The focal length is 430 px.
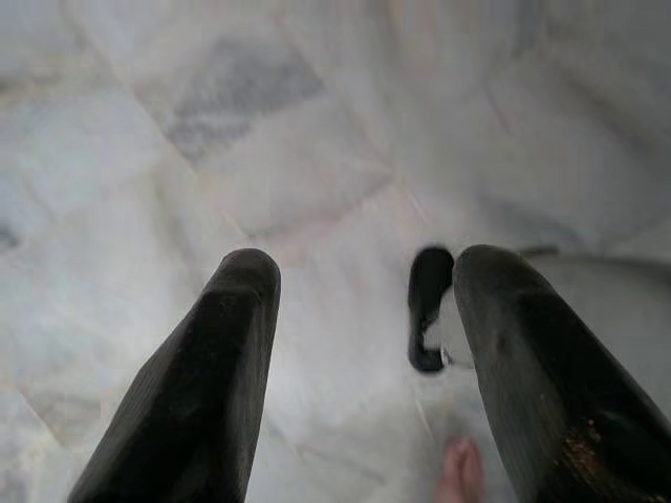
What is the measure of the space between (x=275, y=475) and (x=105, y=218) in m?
0.483

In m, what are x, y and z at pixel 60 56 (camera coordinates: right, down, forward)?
(-0.438, -0.306, 0.677)

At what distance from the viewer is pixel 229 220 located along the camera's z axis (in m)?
0.667

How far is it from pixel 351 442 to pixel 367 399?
0.234 feet

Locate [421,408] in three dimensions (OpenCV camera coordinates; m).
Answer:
(0.129, 0.243, 0.656)

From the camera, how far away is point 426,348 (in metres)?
0.609

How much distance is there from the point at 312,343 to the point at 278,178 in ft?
0.849

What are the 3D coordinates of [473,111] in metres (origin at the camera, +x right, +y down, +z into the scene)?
(0.204, -0.208, 0.644)

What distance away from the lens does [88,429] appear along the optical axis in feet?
2.231

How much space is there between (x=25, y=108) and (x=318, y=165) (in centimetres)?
47.6

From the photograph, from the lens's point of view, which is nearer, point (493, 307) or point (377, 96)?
point (493, 307)

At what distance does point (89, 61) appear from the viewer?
674 mm

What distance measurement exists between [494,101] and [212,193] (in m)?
0.452

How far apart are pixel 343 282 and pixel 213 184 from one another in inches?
9.92

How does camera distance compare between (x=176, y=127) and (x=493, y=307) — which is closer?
(x=493, y=307)

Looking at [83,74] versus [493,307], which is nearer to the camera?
[493,307]

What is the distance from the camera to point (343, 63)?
0.653m

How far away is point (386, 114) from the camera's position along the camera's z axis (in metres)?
0.650

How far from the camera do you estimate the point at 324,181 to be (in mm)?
658

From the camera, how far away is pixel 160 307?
675 millimetres

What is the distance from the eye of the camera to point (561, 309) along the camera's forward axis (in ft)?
0.231
